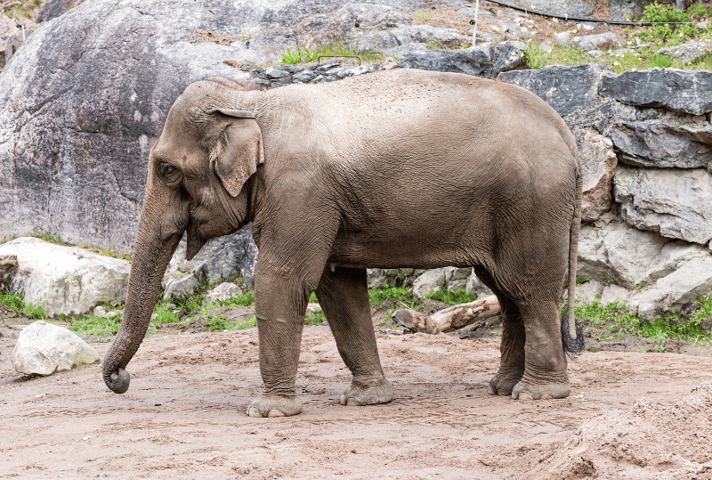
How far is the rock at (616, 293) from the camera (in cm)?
1745.3
